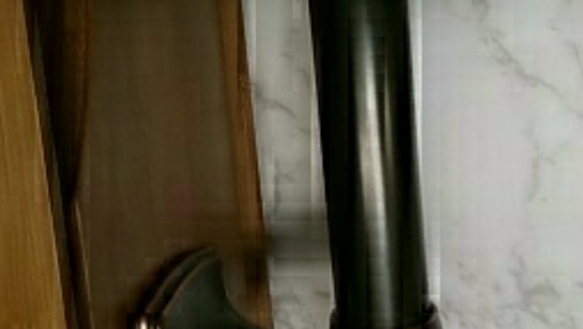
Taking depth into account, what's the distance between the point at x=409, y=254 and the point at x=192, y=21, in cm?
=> 8.6cm
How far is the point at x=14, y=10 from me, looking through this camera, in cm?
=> 11.4cm
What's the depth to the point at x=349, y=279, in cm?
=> 15.7cm
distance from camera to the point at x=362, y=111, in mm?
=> 148mm
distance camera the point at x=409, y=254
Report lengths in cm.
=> 15.5cm
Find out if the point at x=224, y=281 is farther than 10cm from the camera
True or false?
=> true
